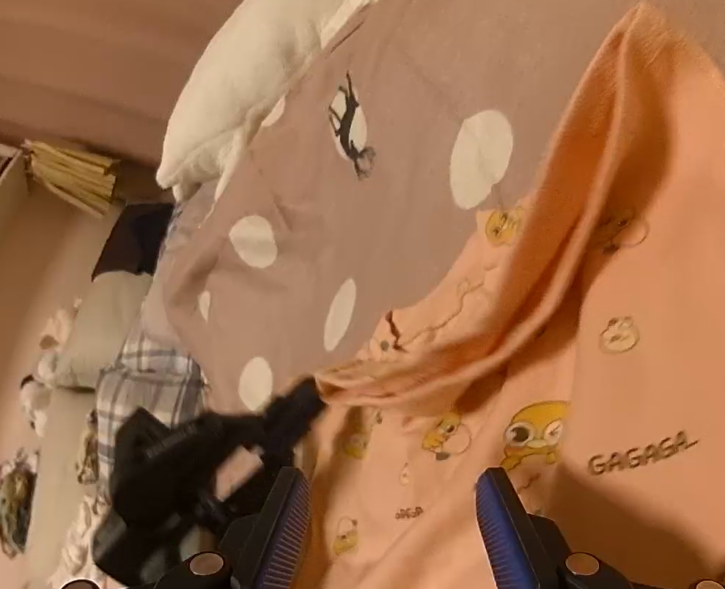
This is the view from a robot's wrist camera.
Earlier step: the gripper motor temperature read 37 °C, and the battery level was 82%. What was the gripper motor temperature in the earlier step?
The gripper motor temperature was 37 °C.
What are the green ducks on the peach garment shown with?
The ducks are yellow, not green.
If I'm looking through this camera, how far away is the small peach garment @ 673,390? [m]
Around 0.104 m.
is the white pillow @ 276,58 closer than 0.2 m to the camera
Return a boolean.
false
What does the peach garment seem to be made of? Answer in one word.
Fabric
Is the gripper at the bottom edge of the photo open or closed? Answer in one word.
Open
